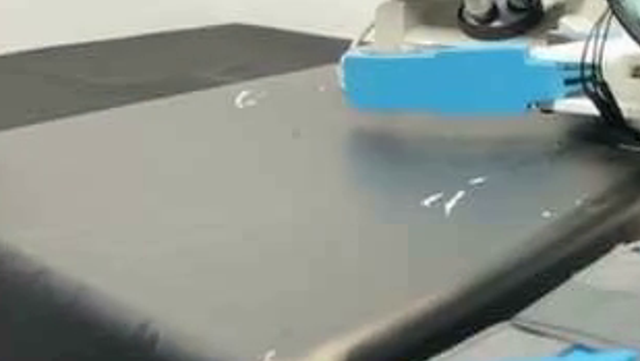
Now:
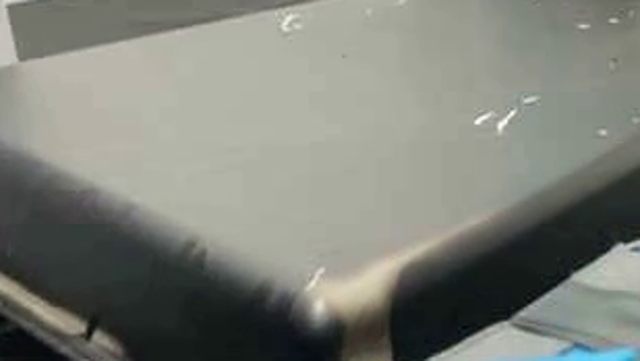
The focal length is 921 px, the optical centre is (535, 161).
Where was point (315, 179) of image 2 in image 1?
[267, 260]
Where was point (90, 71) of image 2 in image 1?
[43, 148]
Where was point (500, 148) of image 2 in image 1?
[448, 230]
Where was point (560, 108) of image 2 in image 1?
[506, 188]
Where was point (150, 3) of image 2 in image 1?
[99, 67]
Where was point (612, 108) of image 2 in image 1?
[555, 188]
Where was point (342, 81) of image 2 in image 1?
[295, 159]
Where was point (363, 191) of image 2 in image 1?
[314, 272]
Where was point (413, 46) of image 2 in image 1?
[365, 123]
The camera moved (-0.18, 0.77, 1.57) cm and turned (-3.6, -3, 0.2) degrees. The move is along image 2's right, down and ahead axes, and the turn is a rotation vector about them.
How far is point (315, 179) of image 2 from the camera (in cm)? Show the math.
Match in image 1: (267, 260)
Lens distortion: small
Corrected for the turn = (267, 260) rotated by (3.6, 3, -0.2) degrees = (320, 202)
Shift in y = 202 - 179 = 23 px
Pixels from centre = 202 - 161 = 41 px
Depth = (focal length * move down - pixels from centre * move ahead) / shift = (921 * 0.77 - 41 * 1.57) / 23 = (709.17 - 64.37) / 23 = 644.8 / 23 = 28.0 cm
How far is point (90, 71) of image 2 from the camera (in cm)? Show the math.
Match in image 1: (43, 148)
Lens distortion: too large to triangulate
Depth by eye ≈ 38.4 cm
